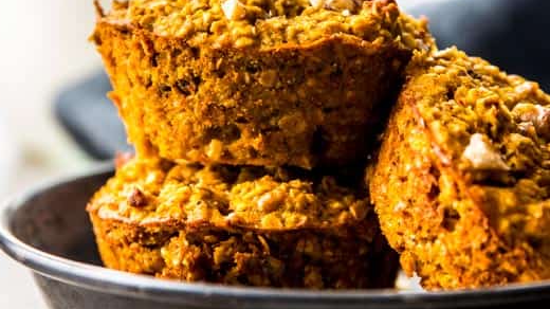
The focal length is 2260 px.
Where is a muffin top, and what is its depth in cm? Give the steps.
Position in the image: (268, 4)
Endpoints: (115, 1), (423, 20)
Apparent size = sqrt((423 - 115)^2 + (20 - 1)^2) = 309 px
Real size: about 6.5 cm
Depth = focal length * real size / apparent size = 2260 * 6.5 / 309 = 47.5 cm
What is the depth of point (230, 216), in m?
0.462
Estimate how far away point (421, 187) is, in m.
0.447
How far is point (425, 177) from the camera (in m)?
0.446
